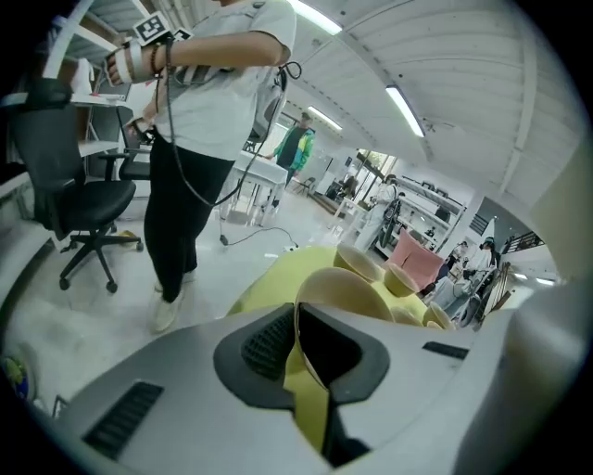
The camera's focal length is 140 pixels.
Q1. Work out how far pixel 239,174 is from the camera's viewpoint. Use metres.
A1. 1.43 meters

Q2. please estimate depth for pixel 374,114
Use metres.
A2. 2.53 meters

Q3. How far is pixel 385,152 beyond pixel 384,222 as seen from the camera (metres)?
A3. 1.96 meters

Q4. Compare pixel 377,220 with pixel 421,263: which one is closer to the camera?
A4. pixel 421,263

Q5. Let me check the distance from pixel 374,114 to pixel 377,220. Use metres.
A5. 2.76 meters

